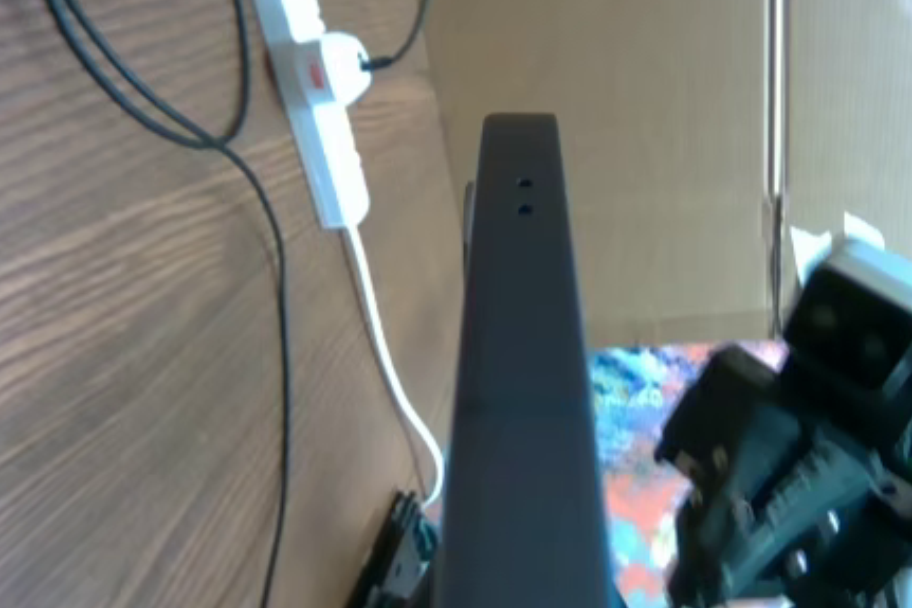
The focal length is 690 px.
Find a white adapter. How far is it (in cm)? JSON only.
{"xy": [318, 58], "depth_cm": 50.3}
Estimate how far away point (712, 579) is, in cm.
20.4
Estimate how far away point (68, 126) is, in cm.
33.4
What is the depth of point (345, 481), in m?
0.59
